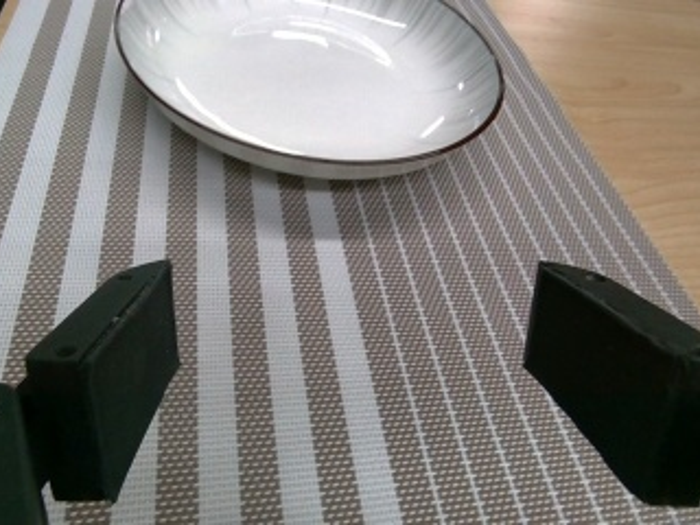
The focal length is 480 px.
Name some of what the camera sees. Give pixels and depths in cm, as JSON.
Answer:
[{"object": "white plate", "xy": [305, 75], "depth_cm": 24.4}, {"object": "placemat", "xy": [305, 362], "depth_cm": 15.7}]

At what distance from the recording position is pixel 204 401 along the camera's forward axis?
14.2cm

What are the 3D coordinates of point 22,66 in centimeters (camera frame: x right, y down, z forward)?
(-15.4, -9.3, 21.0)

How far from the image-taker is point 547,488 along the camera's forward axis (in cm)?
15.2

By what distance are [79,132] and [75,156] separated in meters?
0.015

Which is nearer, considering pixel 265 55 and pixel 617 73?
pixel 265 55

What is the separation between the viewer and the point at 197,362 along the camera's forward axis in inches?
5.84

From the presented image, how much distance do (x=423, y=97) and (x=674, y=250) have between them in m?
0.141

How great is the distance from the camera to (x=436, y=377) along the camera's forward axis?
0.166 metres

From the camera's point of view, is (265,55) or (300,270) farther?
(265,55)

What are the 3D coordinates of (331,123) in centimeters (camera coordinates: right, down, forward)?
(-0.9, -6.6, 22.7)

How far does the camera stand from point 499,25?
1.110 ft

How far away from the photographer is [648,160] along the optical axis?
276 mm

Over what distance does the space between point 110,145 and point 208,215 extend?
56mm

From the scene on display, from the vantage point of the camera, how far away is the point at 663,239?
238mm

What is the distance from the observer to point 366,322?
0.564 ft

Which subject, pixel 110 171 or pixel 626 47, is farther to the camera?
pixel 626 47

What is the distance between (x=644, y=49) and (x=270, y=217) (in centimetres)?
33.3
